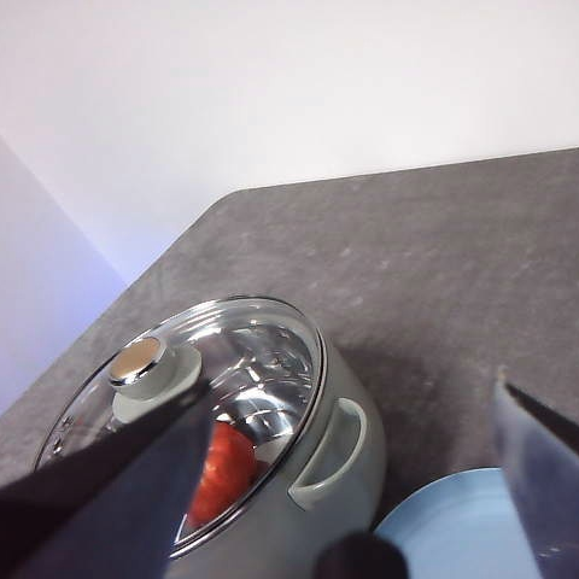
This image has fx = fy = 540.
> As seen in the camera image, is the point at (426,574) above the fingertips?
No.
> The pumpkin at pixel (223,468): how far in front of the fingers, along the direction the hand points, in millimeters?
Around 214 millimeters forward.
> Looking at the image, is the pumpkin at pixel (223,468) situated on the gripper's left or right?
From what I can see, left.
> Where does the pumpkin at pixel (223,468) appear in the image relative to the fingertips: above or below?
In the image, the pumpkin at pixel (223,468) is below the fingertips.
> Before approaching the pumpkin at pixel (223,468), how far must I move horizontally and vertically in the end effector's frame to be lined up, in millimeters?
Move 96 millimeters left and 200 millimeters down.
